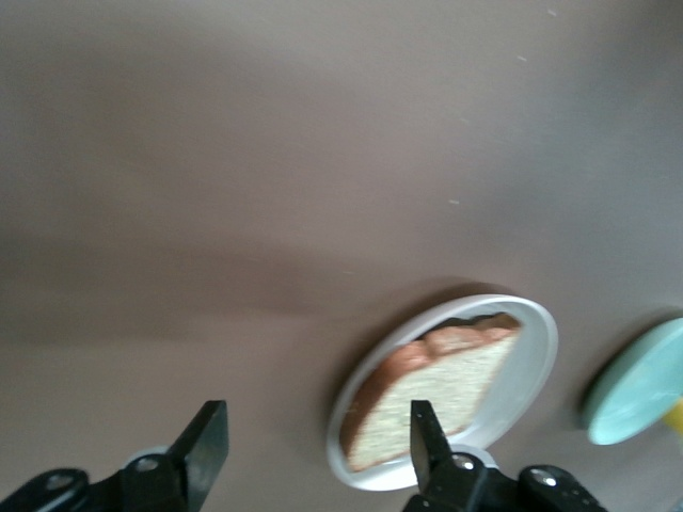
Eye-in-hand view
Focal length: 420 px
Using depth, how far is the plate at (530,364) from the toast at (440,394)? Answer in centimeters.
Answer:
10.3
How far apart, point to point, are the spot at (234,339) and the spot at (441,276)? Answer in centimeters.
Answer:
14.1
How far is the spot at (148,387) to the spot at (475,168)? Answer in centimeters.
Answer:
22.7
Any idea how far the spot at (381,281) is from the spot at (331,27)? Answer in centimeters.
Answer:
14.5
From this vantage point, how far off is the toast at (440,394)? Answer in centimeters.
Answer:
30.3
Are the camera and the plate at (530,364) separated by more than 54 cm? Answer yes or no.
Answer:
no
